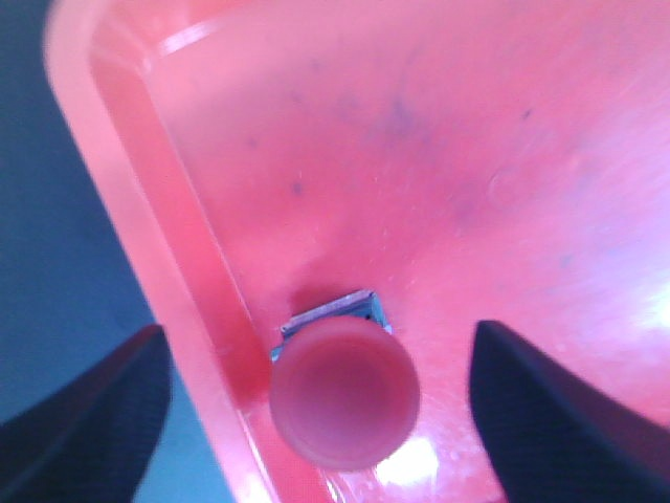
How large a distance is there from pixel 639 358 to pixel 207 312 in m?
0.17

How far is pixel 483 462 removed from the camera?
210 millimetres

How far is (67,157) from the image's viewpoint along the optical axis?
0.22 m

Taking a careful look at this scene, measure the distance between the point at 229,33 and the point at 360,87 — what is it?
0.193 feet

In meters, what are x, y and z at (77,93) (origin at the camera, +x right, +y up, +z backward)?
(-0.090, 0.050, -0.190)

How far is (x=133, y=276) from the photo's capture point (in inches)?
8.63

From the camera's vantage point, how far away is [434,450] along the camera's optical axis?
0.21 m

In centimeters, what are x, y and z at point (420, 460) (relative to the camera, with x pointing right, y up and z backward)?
(3.8, -9.3, -21.1)

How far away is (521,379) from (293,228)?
13.0 cm

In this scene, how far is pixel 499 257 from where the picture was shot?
211mm

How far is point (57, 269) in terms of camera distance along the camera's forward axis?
0.723 feet

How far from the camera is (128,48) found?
20.5 cm

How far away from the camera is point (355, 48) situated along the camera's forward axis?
0.704 ft

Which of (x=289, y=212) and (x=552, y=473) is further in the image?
(x=289, y=212)

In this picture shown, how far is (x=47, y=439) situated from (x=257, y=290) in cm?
14.2

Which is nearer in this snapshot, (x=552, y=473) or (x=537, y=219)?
(x=552, y=473)

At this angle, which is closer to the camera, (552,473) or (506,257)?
(552,473)

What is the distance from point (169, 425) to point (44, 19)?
7.11 inches

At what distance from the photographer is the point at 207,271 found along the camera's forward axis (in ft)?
0.67

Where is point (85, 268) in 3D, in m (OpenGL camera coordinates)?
(-0.101, -0.016, -0.220)

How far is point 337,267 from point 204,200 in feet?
0.20
